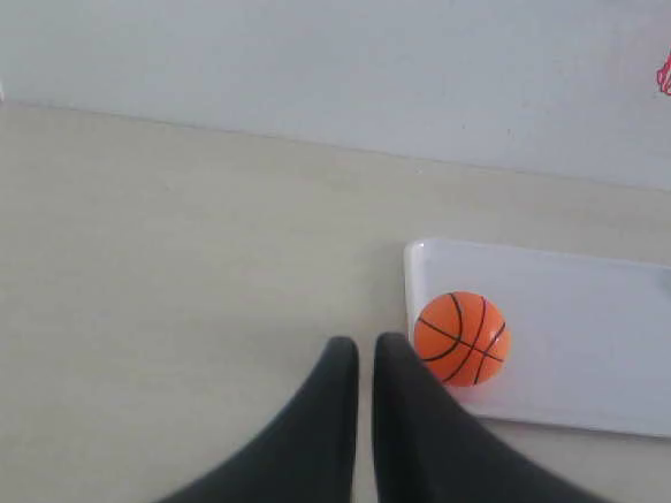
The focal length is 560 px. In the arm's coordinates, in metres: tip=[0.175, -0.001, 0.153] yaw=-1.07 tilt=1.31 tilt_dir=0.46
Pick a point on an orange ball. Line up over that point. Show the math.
Orange ball: pixel (460, 337)
Where the gripper would land: below the picture
Gap right in the picture: about 0.074 m
Gap up in the picture: about 0.169 m
Picture right, in the arm's axes = (cos(yaw), sin(yaw)) = (cos(-1.07), sin(-1.07)) = (0.480, -0.877)
Picture up, in the arm's axes = (-sin(yaw), cos(yaw)) = (0.877, 0.480)
Move = gap right * picture right + gap up * picture up = 0.074 * (0.480, -0.877) + 0.169 * (0.877, 0.480) = (0.184, 0.016) m
New position = tip + move = (0.175, -0.001) + (0.184, 0.016) = (0.359, 0.015) m
Distance to move = sqrt(0.184^2 + 0.016^2) = 0.185 m
Already lined up (within 0.02 m)? 0.185 >= 0.02, so no
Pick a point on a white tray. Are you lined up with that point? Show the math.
White tray: pixel (597, 335)
Where the gripper would land: below the picture
Gap right in the picture: about 0.204 m
Gap up in the picture: about 0.242 m
Picture right, in the arm's axes = (cos(yaw), sin(yaw)) = (cos(-1.07), sin(-1.07)) = (0.480, -0.877)
Picture up, in the arm's axes = (-sin(yaw), cos(yaw)) = (0.877, 0.480)
Move = gap right * picture right + gap up * picture up = 0.204 * (0.480, -0.877) + 0.242 * (0.877, 0.480) = (0.310, -0.063) m
New position = tip + move = (0.175, -0.001) + (0.310, -0.063) = (0.485, -0.064) m
Distance to move = sqrt(0.310^2 + (-0.063)^2) = 0.316 m
Lined up (within 0.02 m)? 0.316 >= 0.02, so no
